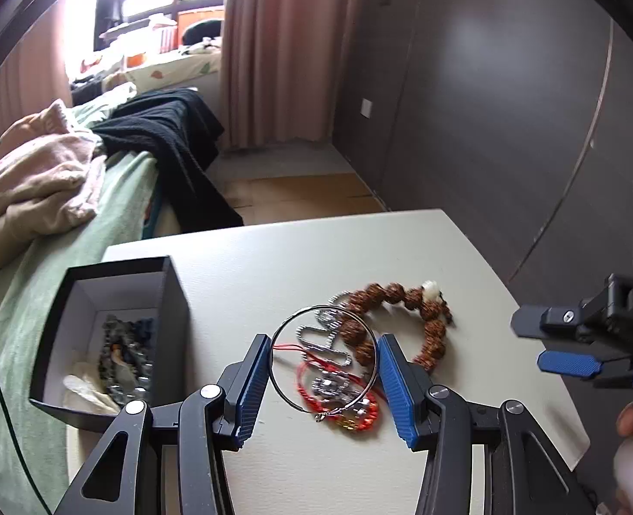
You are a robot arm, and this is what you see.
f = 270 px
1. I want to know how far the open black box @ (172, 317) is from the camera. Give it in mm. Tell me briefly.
The estimated depth of the open black box @ (172, 317) from the camera is 157 mm.
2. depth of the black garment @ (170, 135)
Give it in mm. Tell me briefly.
In camera coordinates, the black garment @ (170, 135) has a depth of 551 mm.
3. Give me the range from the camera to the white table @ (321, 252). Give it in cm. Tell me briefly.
The z-distance from the camera to the white table @ (321, 252) is 26 cm.
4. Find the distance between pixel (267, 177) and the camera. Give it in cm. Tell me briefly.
The camera is separated from pixel (267, 177) by 126 cm.
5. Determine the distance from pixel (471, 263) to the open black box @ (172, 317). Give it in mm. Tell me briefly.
From pixel (471, 263) to the open black box @ (172, 317) it is 296 mm.
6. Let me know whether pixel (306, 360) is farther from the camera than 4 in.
yes
